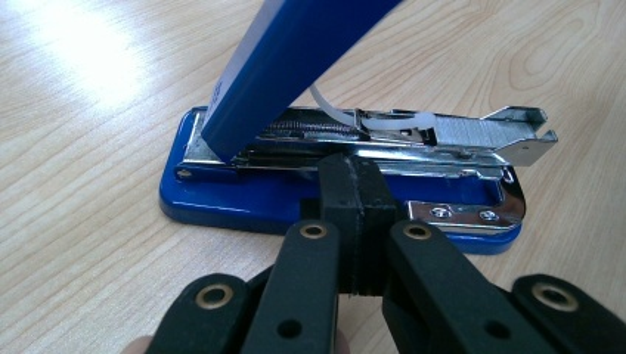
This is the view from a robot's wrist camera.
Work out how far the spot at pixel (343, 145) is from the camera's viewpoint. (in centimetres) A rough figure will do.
Looks like 10 centimetres.

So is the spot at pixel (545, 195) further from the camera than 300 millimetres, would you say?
no

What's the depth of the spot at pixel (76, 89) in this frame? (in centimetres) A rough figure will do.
About 14 centimetres from the camera.

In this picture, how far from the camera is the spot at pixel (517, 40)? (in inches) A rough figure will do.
That's 8 inches.

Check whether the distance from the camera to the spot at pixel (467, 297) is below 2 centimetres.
no

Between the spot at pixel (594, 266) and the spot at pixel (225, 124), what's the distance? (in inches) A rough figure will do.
6 inches or so.

